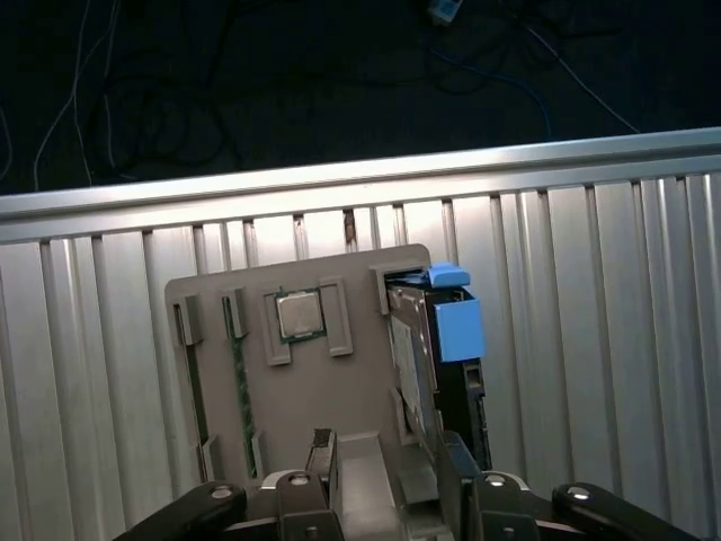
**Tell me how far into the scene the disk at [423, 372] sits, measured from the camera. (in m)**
Its depth is about 0.223 m.

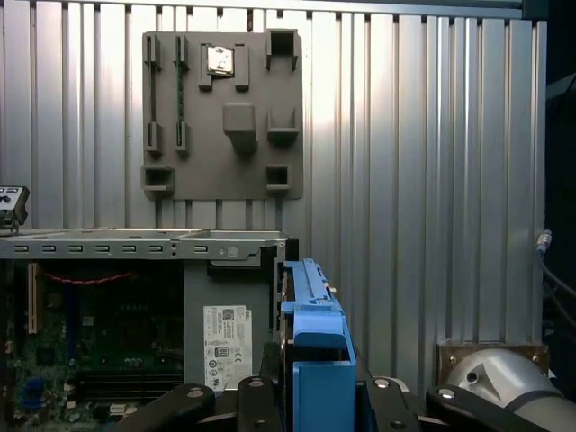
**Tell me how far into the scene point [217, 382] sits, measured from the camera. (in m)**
Its depth is about 0.318 m.

